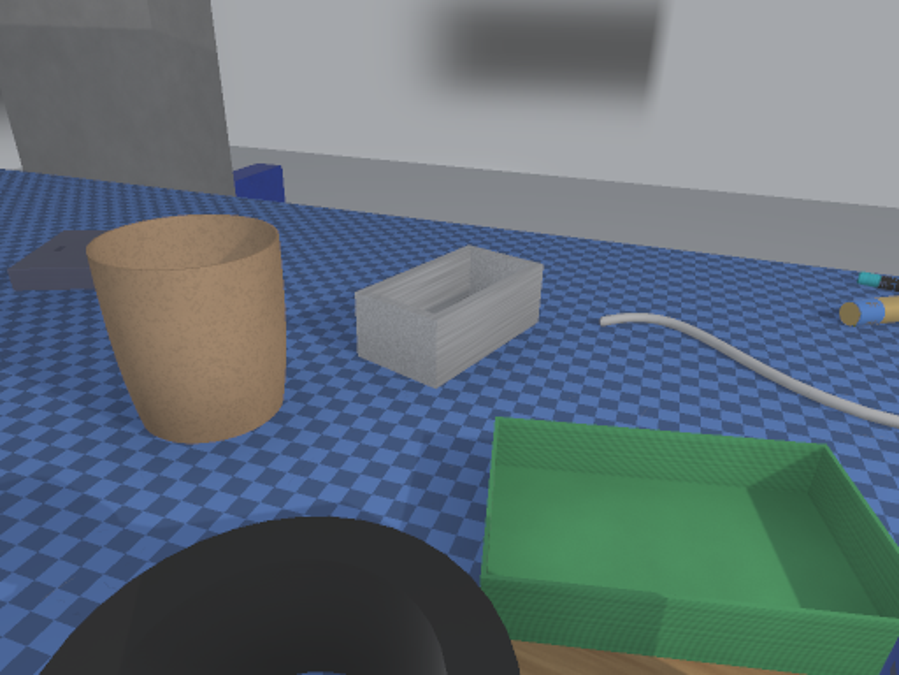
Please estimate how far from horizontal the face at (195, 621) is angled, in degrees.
90
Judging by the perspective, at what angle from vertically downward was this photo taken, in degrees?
63
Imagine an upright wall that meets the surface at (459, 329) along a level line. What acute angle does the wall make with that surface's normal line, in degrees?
90
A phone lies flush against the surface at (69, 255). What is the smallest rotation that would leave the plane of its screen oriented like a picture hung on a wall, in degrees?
88
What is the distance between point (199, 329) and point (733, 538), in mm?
236
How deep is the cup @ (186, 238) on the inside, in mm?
82
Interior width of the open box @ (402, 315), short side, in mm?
48
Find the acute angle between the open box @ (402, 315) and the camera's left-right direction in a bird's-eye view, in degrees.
53
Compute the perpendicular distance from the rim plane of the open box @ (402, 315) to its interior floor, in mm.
36
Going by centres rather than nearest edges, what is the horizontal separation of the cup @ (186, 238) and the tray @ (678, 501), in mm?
231
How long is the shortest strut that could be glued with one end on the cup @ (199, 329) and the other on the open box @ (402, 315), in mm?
47
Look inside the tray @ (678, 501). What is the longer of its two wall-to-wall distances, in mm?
137
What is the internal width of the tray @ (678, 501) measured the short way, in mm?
88
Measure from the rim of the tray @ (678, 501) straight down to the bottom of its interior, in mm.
26
